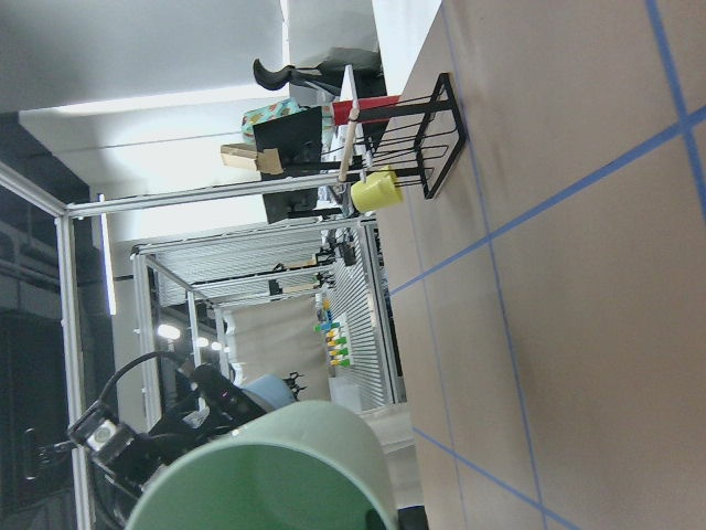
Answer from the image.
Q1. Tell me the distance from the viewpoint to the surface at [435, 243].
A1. Roughly 106.4 cm from the viewpoint.

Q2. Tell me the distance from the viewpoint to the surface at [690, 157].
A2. Roughly 39.4 cm from the viewpoint.

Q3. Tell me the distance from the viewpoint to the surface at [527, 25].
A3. Roughly 59.0 cm from the viewpoint.

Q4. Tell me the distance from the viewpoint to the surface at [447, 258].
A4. Roughly 100.0 cm from the viewpoint.

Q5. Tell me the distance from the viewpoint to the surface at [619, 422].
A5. Roughly 53.5 cm from the viewpoint.

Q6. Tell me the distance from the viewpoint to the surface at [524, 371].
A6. Roughly 73.8 cm from the viewpoint.

